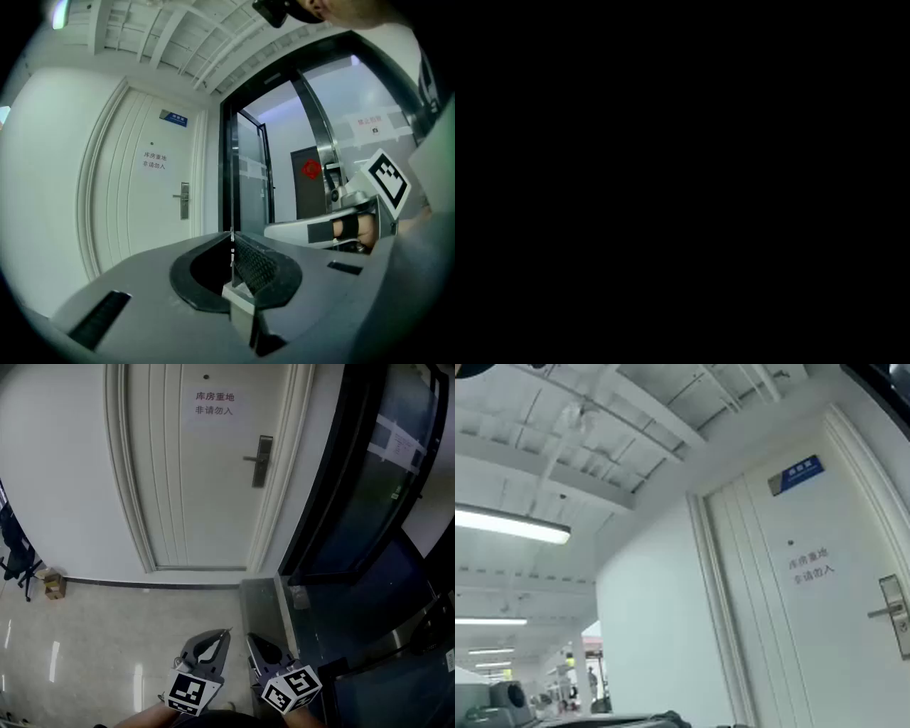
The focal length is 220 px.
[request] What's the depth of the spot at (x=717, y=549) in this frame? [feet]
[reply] I'd say 4.0 ft.
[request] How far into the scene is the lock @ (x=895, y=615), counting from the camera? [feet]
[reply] I'd say 1.8 ft.
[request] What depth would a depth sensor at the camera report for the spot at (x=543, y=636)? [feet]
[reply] Its depth is about 10.6 ft.
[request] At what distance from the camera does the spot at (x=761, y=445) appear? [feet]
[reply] I'd say 4.0 ft.
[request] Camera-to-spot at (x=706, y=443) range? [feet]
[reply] The depth is 5.1 ft.
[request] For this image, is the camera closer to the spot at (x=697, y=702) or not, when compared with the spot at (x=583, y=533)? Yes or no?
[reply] Yes
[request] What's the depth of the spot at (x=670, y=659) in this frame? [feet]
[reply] That's 4.0 ft.
